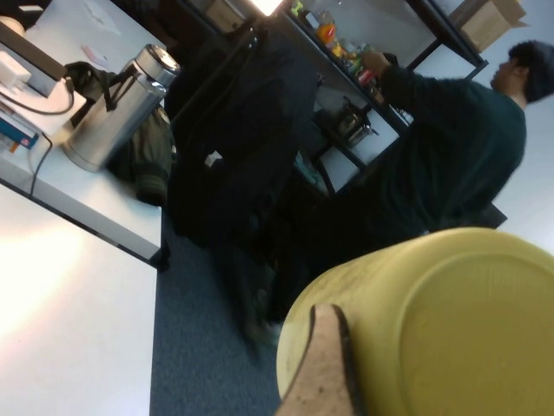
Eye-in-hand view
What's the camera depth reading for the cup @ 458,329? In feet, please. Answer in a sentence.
The depth is 0.4 feet.
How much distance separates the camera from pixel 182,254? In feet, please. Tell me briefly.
Somewhere near 8.6 feet.
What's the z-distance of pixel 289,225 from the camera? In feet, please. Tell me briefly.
About 10.5 feet from the camera.
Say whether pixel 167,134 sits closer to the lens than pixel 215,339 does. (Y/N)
Y.
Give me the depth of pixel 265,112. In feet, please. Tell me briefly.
Maybe 6.2 feet.
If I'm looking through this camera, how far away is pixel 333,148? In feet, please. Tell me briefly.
11.6 feet.
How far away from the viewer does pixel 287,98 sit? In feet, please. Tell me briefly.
Estimated at 6.3 feet.
